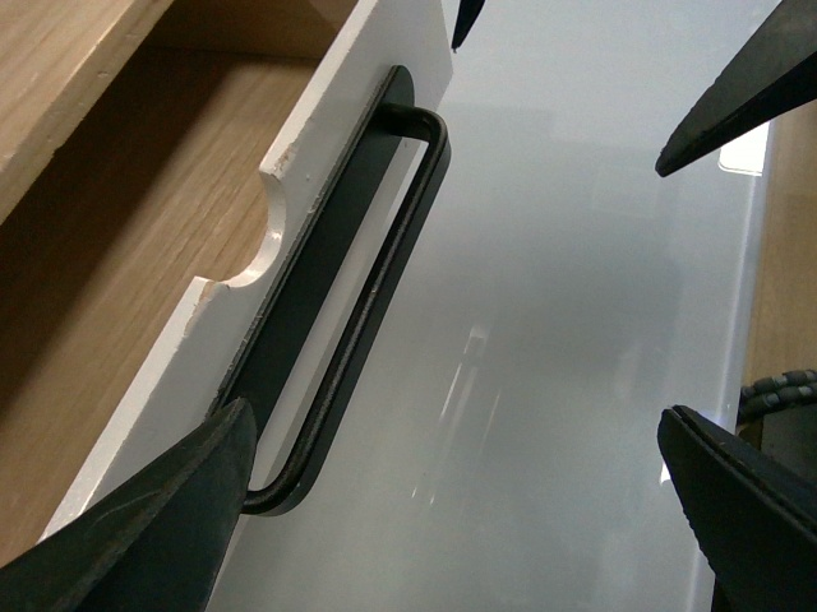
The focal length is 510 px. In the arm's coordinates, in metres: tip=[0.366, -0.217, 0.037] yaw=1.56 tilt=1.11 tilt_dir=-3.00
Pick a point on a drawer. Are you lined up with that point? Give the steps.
Drawer: pixel (146, 245)
Where the gripper would land if it went straight down: (532, 555)
Error right in the image: about -0.165 m
Error up in the image: about 0.128 m
Image right, in the arm's axes = (cos(yaw), sin(yaw)) = (cos(1.56), sin(1.56)) = (0.011, 1.000)
Image up, in the arm's axes = (-sin(yaw), cos(yaw)) = (-1.000, 0.011)
Move = error right * image right + error up * image up = -0.165 * (0.011, 1.000) + 0.128 * (-1.000, 0.011) = (-0.130, -0.164) m
Goal = tip + move = (0.366, -0.217) + (-0.130, -0.164) = (0.236, -0.381) m
Distance to move = sqrt((-0.130)^2 + (-0.164)^2) = 0.209 m
Lined up (within 0.02 m)? 0.209 >= 0.02, so no
